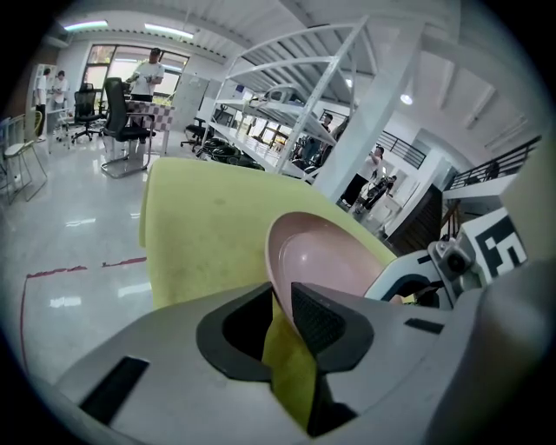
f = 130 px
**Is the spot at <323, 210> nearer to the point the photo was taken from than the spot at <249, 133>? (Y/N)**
Y

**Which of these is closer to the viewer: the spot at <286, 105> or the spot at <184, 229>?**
the spot at <184, 229>

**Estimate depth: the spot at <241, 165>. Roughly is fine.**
58 inches

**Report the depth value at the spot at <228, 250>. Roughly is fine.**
6 inches

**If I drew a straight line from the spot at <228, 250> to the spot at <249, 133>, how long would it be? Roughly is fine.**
270 inches

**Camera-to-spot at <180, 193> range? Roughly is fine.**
7 inches

